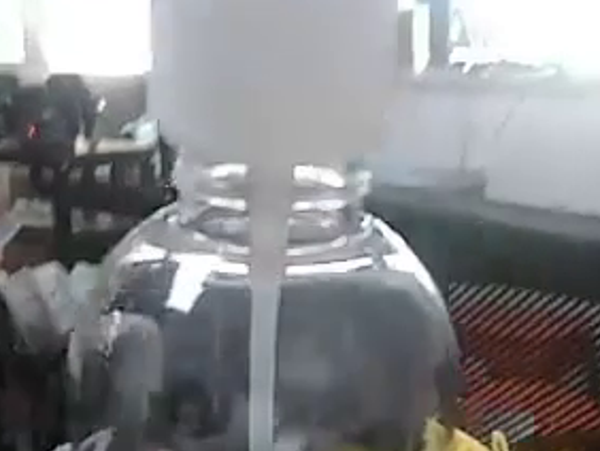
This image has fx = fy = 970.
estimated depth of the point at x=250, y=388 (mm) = 91
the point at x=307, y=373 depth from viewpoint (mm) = 91
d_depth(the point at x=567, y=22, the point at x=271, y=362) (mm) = 2046
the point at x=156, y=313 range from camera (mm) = 94
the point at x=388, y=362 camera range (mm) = 94
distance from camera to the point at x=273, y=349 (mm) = 91
